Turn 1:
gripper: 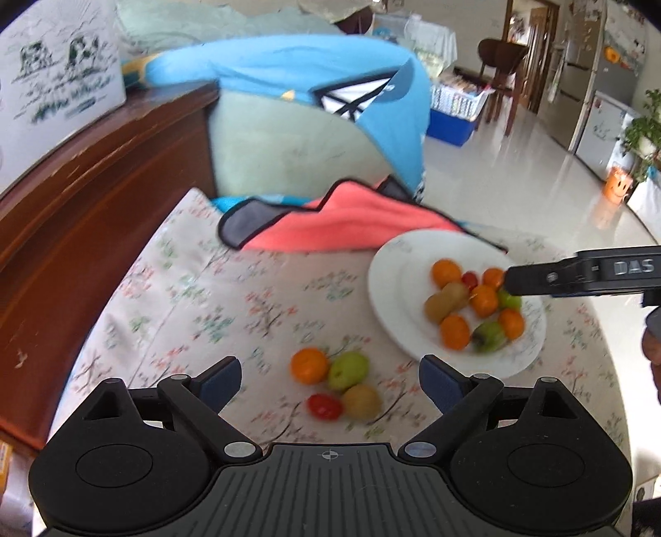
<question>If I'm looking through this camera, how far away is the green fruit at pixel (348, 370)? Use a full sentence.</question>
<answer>The camera is separated from the green fruit at pixel (348, 370) by 9.0 in.</answer>
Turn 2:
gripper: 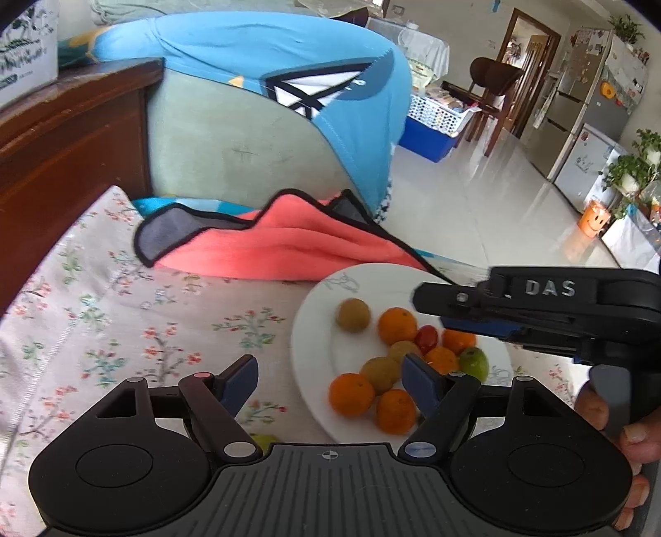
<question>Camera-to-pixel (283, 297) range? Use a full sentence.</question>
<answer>Pixel (283, 297) appears at a camera distance of 10.9 in.</answer>
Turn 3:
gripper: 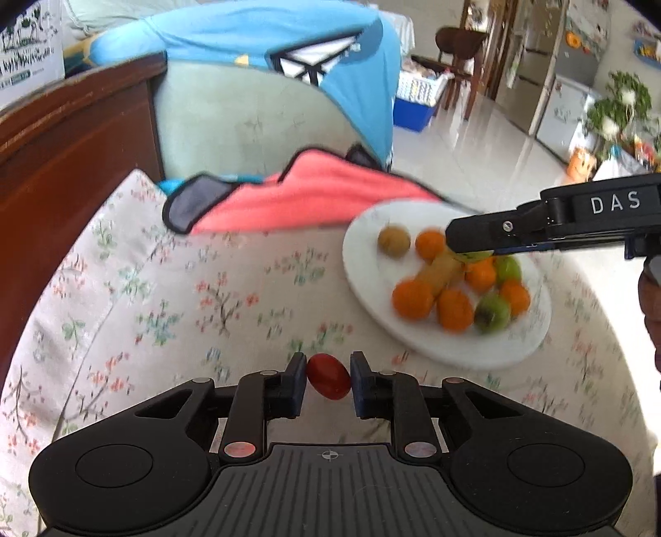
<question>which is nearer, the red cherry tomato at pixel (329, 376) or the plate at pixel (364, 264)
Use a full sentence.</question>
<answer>Of the red cherry tomato at pixel (329, 376) and the plate at pixel (364, 264), the one in front from the camera's view is the red cherry tomato.</answer>
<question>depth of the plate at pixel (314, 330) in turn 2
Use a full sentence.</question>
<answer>From the lens, the plate at pixel (314, 330) in turn 2 is about 9.5 in away.</answer>
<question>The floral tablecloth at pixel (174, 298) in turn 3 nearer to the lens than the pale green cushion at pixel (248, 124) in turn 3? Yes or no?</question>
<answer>Yes</answer>
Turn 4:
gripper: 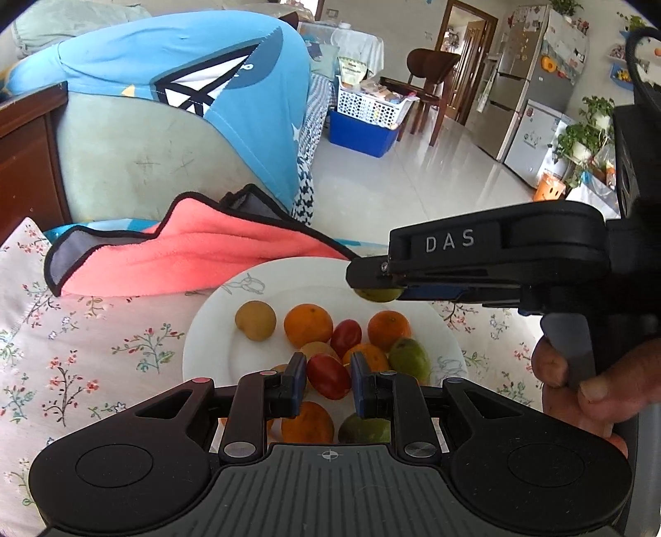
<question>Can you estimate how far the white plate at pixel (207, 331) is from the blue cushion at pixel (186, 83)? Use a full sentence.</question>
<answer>Taking depth into account, the blue cushion at pixel (186, 83) and the white plate at pixel (207, 331) are 9.1 in apart.</answer>
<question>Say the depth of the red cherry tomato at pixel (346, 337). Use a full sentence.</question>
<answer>Along the camera's viewing axis, the red cherry tomato at pixel (346, 337) is 8.3 in out.</answer>
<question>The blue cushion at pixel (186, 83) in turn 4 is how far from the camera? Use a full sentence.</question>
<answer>The distance between the lens and the blue cushion at pixel (186, 83) in turn 4 is 8.8 in.</answer>
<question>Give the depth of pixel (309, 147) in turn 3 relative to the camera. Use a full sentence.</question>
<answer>The distance from the camera to pixel (309, 147) in turn 3 comes out to 12.4 in.</answer>
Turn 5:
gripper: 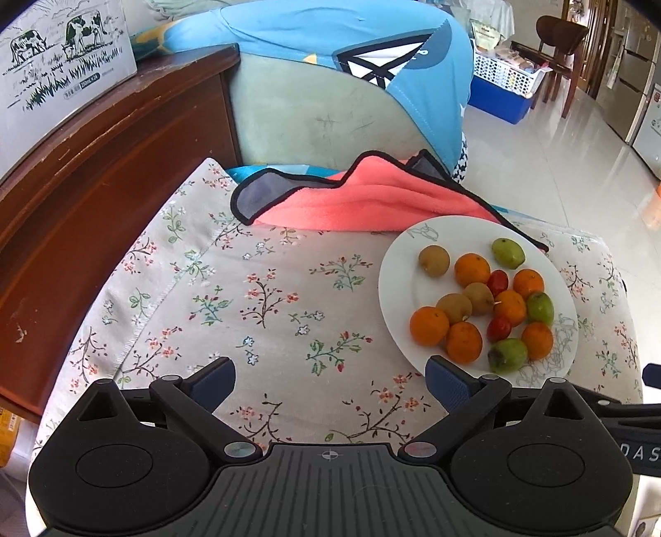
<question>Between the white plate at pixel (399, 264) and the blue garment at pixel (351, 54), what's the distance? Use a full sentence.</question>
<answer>The white plate at pixel (399, 264) and the blue garment at pixel (351, 54) are 9.5 in apart.</answer>
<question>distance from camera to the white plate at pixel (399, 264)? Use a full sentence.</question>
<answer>Relative to the camera, the white plate at pixel (399, 264) sits at a depth of 10.8 in.</answer>
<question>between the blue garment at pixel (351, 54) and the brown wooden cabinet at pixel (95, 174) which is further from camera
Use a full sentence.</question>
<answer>Of the blue garment at pixel (351, 54) and the brown wooden cabinet at pixel (95, 174), the one with the larger depth is the blue garment.</answer>
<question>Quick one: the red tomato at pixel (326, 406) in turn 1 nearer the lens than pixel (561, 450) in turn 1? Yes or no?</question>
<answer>No</answer>
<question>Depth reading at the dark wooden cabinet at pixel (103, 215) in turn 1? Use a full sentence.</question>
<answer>The camera depth at the dark wooden cabinet at pixel (103, 215) in turn 1 is 8.8 in.</answer>
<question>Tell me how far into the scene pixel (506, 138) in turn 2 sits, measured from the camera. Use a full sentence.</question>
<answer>Seen from the camera, pixel (506, 138) in turn 2 lies at a depth of 117.9 in.</answer>
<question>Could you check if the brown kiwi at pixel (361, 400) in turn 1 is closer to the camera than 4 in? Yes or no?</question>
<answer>No</answer>
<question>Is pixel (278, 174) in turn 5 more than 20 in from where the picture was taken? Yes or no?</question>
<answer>No</answer>
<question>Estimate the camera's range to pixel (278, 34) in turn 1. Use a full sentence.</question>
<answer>The estimated depth of pixel (278, 34) in turn 1 from the camera is 32.3 in.</answer>
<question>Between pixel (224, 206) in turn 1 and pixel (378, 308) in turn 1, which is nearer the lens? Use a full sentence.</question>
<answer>Weighing pixel (378, 308) in turn 1 against pixel (224, 206) in turn 1 for camera distance, the nearer is pixel (378, 308) in turn 1.</answer>
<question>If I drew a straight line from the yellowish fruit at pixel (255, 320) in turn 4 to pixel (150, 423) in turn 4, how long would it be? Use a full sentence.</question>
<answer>The yellowish fruit at pixel (255, 320) in turn 4 and pixel (150, 423) in turn 4 are 5.6 in apart.</answer>
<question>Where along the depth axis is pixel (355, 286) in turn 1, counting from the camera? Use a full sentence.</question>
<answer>Looking through the camera, pixel (355, 286) in turn 1 is about 12.7 in away.</answer>
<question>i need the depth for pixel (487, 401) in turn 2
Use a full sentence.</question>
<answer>The camera is separated from pixel (487, 401) in turn 2 by 3.0 in.</answer>
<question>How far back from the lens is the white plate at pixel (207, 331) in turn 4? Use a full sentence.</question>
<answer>The distance between the lens and the white plate at pixel (207, 331) in turn 4 is 7.9 in.</answer>
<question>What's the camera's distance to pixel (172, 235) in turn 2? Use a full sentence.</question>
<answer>The distance from the camera to pixel (172, 235) in turn 2 is 10.7 in.</answer>
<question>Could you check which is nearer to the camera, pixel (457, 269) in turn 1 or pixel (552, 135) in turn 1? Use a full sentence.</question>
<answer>Of pixel (552, 135) in turn 1 and pixel (457, 269) in turn 1, the one nearer the lens is pixel (457, 269) in turn 1.</answer>
